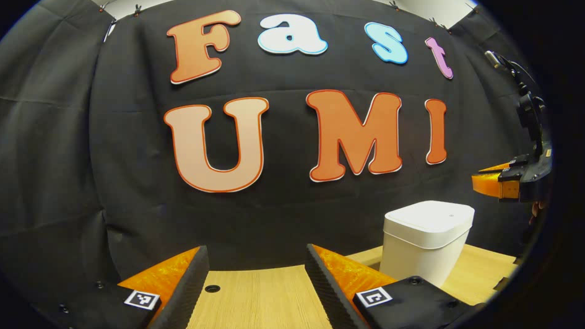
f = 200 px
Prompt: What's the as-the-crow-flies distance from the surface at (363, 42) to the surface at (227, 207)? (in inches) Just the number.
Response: 33.3

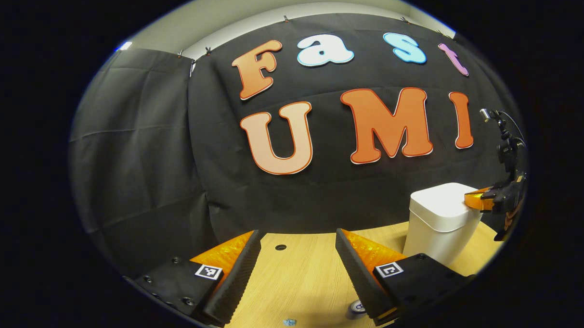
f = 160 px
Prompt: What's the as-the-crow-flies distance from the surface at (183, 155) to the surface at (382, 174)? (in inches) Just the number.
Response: 36.1

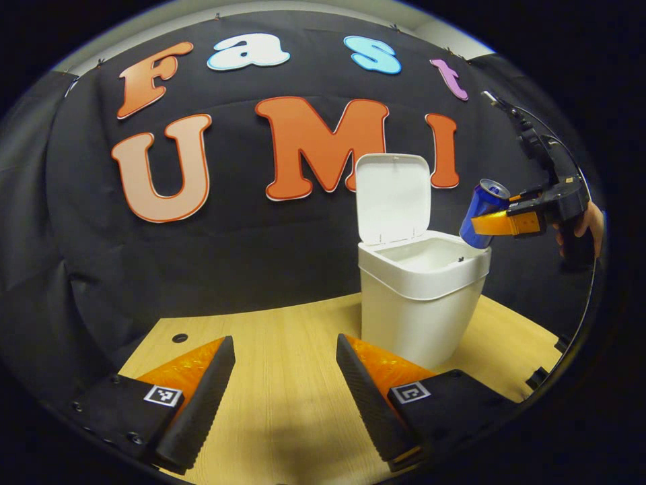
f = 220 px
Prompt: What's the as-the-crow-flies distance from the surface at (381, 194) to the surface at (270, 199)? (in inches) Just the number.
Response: 10.3

